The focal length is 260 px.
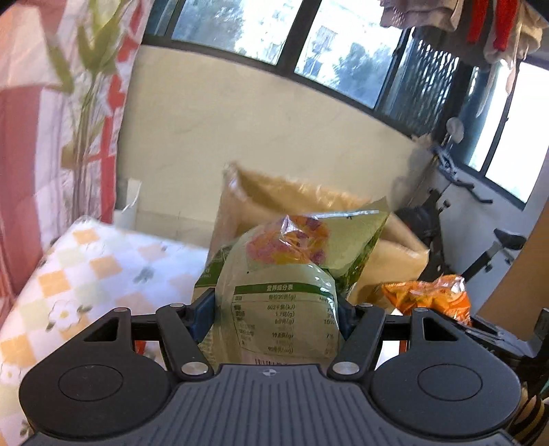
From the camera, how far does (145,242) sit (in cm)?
50.0

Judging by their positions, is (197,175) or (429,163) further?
(429,163)

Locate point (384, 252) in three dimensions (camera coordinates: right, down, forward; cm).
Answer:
(15.1, 2.4, 31.9)

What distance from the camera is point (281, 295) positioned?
0.106 m

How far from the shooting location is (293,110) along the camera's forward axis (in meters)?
1.350

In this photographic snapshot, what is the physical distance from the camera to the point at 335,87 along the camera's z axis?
1.447m

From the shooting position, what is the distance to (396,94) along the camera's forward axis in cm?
155.0

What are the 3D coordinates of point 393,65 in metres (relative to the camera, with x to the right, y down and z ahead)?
(0.875, -1.207, 1.388)

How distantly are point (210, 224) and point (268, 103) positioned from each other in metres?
0.804

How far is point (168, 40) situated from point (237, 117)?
2.075 ft

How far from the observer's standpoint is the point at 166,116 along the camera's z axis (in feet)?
3.886

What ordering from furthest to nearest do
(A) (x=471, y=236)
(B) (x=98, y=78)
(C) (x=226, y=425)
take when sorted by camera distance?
(A) (x=471, y=236) > (B) (x=98, y=78) > (C) (x=226, y=425)

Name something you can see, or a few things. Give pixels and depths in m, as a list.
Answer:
- green snack bag (280, 309): 0.104 m
- pale wall (240, 120): 1.312 m
- checked cloth (103, 268): 0.390 m

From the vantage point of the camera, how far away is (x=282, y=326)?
0.334ft

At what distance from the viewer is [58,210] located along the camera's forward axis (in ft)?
1.262

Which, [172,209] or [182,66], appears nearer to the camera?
[182,66]

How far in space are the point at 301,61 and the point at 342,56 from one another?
0.299 meters

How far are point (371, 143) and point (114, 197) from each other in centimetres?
154.0
